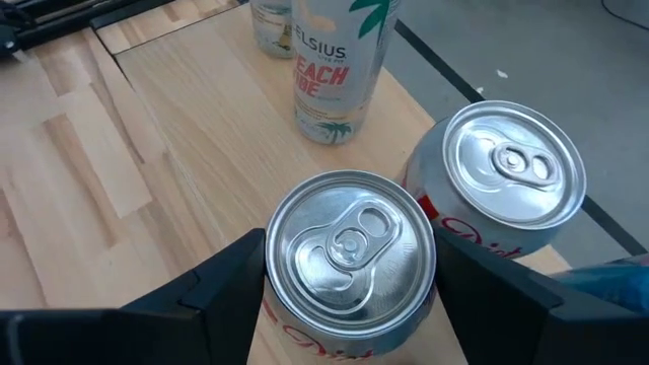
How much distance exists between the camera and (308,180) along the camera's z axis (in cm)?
11.7

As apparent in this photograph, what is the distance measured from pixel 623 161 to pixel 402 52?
1125 mm

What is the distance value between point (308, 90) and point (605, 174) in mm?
1764

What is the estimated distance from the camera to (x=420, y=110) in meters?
0.28

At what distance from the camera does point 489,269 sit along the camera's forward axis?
0.07 metres

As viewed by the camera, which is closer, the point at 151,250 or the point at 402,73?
the point at 151,250

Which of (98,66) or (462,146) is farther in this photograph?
(98,66)

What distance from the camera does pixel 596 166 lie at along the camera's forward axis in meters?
1.46

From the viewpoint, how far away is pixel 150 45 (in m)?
0.29

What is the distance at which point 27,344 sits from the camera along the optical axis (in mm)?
37

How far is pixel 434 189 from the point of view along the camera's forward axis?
0.399 feet

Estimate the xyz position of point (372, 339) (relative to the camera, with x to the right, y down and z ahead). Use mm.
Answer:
(15, 45, 96)

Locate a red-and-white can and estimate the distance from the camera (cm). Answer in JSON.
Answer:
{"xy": [508, 166], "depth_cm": 12.2}

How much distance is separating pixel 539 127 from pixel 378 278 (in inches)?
3.55

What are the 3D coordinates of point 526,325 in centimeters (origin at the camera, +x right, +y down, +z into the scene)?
(4.0, 2.8, 6.4)

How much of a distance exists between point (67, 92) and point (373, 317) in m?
0.52

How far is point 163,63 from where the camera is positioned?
28.6 centimetres

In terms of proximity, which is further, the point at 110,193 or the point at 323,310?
the point at 110,193
